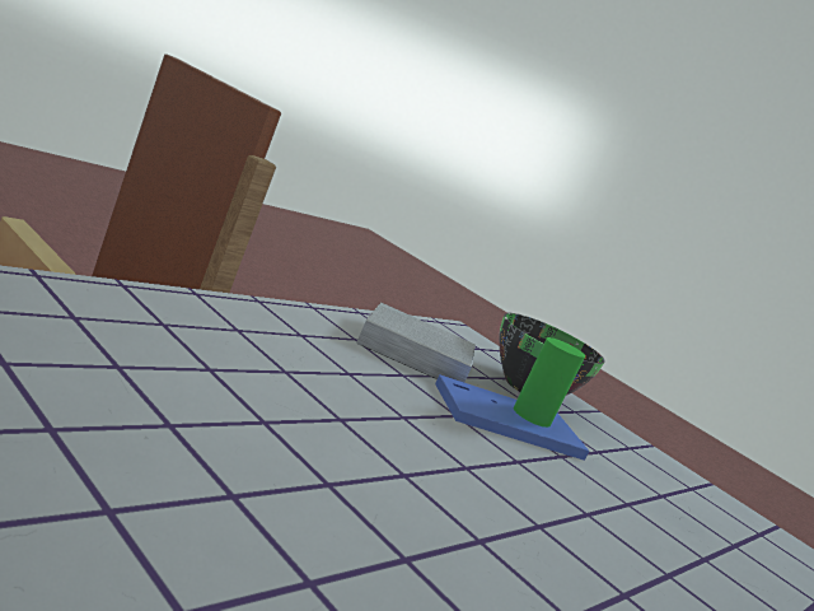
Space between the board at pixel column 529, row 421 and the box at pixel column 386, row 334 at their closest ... 0.5 cm
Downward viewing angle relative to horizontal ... 13°
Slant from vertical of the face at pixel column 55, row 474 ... 90°
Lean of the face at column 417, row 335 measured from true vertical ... 89°
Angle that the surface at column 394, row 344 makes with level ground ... 90°
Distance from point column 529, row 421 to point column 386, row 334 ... 12.8 cm
